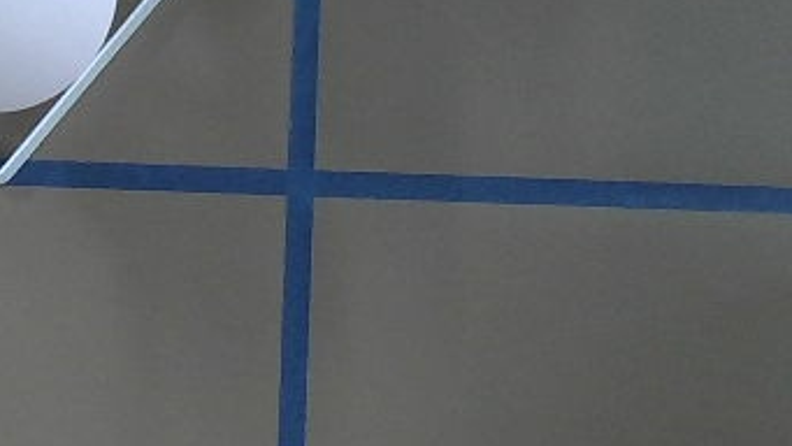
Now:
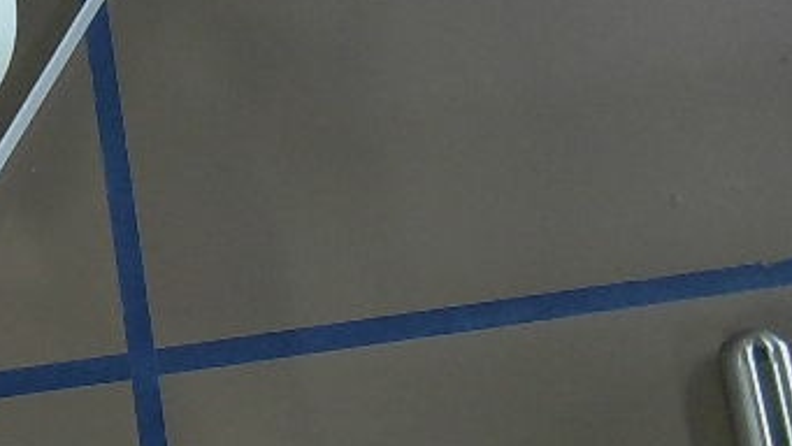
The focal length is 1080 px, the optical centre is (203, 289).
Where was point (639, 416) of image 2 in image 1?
[780, 321]
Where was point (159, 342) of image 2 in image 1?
[319, 164]
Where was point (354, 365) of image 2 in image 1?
[509, 221]
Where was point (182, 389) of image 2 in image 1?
[334, 213]
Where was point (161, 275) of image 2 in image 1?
[334, 98]
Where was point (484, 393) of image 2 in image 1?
[632, 271]
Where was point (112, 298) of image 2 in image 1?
[281, 112]
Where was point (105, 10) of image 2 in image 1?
out of view
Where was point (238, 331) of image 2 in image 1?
[400, 166]
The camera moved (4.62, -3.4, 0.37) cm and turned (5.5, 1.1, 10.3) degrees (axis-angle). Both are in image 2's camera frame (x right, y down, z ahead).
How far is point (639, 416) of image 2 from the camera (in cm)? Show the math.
In image 1: (780, 321)
Lens distortion: small
Corrected for the turn = (780, 321) rotated by (-5.5, -1.1, -10.3) degrees = (761, 322)
Shift in x = 761 - 639 = 122 px
Pixels from centre = 761 - 203 = 558 px
Depth = (focal length * move right - pixels from centre * move ahead) / shift = (1080 * 4.62 - 558 * 0.37) / 122 = (4989.6 - 206.46) / 122 = 4783.14 / 122 = 39.2 cm
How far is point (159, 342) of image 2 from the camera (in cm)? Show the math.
In image 1: (319, 164)
Lens distortion: small
Corrected for the turn = (319, 164) rotated by (-5.5, -1.1, -10.3) degrees = (283, 251)
Shift in x = 283 - 159 = 124 px
Pixels from centre = 283 - 203 = 80 px
Depth = (focal length * move right - pixels from centre * move ahead) / shift = (1080 * 4.62 - 80 * 0.37) / 124 = (4989.6 - 29.6) / 124 = 4960 / 124 = 40.0 cm
